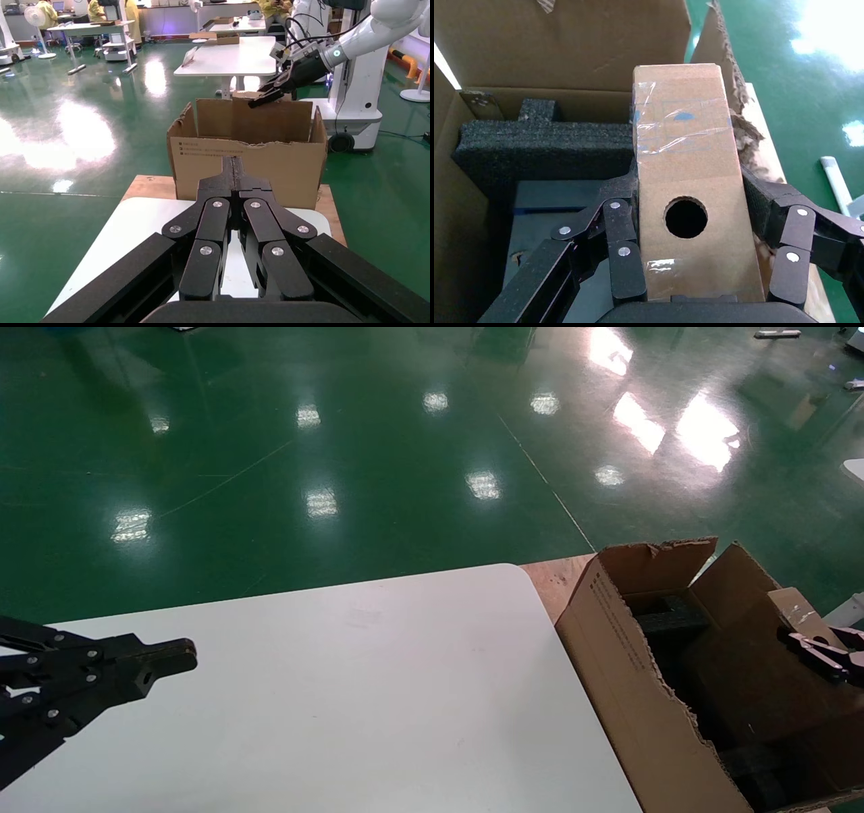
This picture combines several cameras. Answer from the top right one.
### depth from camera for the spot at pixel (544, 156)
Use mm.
379 millimetres.

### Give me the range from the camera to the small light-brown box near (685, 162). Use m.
0.140 metres.

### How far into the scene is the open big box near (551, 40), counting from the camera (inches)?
13.6 inches.

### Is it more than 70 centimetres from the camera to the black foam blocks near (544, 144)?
No.

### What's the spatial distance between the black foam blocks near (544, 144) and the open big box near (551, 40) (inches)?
4.8 inches.

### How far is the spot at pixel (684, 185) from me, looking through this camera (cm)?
13.5 centimetres.

